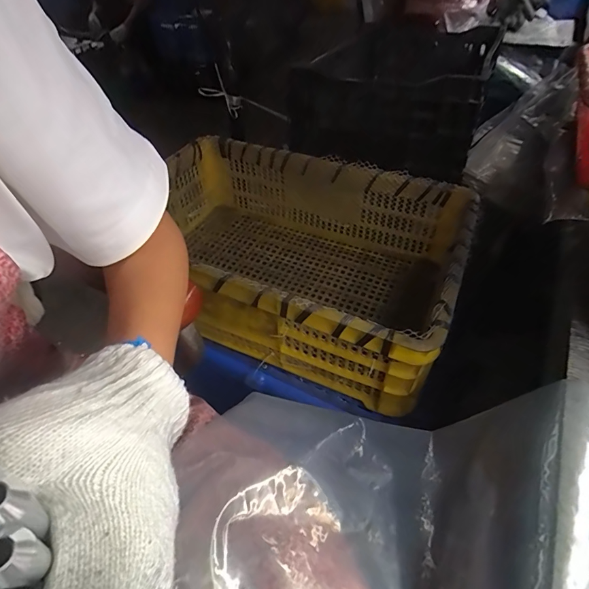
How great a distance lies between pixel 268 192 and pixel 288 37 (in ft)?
1.793

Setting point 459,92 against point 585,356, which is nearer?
point 585,356

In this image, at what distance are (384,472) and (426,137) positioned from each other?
0.696 m

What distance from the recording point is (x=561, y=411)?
0.910 feet

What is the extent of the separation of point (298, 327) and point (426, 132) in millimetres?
525

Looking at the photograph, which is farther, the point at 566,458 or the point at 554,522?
the point at 566,458

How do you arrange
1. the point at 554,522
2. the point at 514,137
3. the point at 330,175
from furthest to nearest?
the point at 514,137
the point at 330,175
the point at 554,522

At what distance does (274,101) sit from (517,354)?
1058 millimetres

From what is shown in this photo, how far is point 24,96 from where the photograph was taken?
7.52 inches

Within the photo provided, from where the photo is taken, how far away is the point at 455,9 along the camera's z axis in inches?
54.75

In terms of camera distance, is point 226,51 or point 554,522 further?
point 226,51

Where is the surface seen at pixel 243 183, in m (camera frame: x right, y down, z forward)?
(-0.128, -0.277, 0.953)

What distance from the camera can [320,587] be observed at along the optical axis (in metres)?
0.269

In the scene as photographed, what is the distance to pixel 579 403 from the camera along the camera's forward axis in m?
0.274

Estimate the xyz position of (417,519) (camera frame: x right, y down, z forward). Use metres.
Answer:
(0.104, 0.192, 0.326)

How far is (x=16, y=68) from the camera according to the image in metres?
0.188

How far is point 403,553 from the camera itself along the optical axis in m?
0.306

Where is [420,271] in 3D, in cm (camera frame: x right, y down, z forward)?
(27.7, -5.2, 84.1)

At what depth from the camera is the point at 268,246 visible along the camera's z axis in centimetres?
89.9

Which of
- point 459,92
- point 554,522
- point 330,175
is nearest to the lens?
point 554,522

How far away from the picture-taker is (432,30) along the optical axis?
4.688ft

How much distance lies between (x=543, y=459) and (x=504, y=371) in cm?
73.4

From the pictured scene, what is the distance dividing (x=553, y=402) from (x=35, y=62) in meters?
0.398
